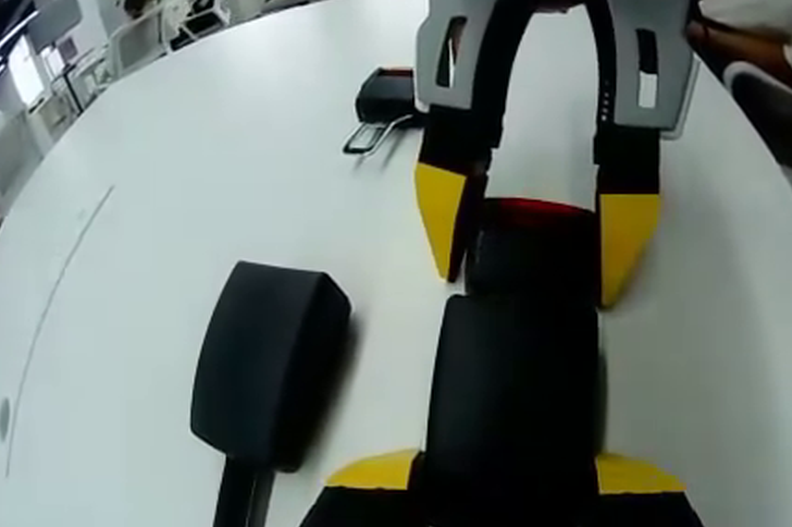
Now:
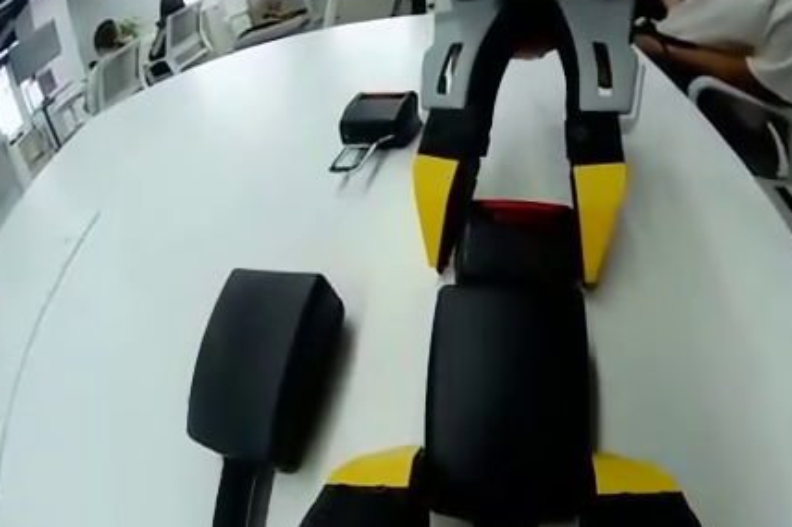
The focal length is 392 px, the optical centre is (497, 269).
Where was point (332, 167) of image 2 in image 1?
[345, 148]
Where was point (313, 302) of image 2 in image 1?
[317, 301]
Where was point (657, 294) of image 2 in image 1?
[678, 306]
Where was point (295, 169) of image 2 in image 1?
[308, 147]
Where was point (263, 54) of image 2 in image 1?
[284, 22]
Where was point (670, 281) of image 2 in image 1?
[693, 292]
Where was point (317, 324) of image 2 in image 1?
[320, 324]
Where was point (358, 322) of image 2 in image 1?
[364, 321]
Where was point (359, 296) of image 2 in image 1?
[367, 291]
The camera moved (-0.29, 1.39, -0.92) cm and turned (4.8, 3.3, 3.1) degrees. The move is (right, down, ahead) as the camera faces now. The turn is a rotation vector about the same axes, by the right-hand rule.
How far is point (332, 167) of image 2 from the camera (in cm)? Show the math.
In image 1: (345, 148)
Lens distortion: too large to triangulate
Depth ~ 22.8 cm
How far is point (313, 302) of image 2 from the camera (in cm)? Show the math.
In image 1: (317, 301)
Lens distortion: too large to triangulate
Depth ~ 13.5 cm
